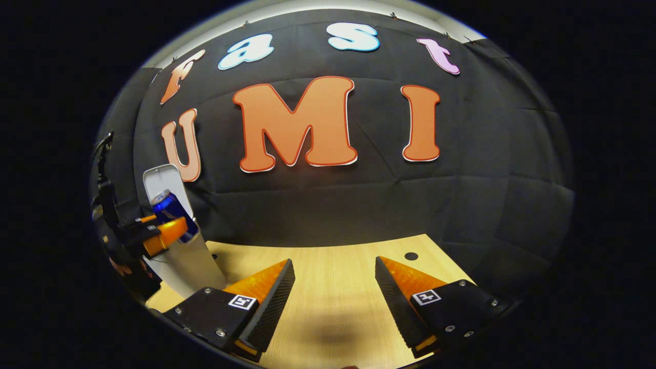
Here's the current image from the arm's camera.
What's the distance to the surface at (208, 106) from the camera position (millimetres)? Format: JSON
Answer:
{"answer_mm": 428}
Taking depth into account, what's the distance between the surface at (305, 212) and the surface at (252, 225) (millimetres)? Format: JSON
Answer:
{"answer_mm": 256}
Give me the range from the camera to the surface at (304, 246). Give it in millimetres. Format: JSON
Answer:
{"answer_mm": 730}
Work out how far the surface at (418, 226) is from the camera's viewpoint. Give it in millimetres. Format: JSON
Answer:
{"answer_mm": 714}
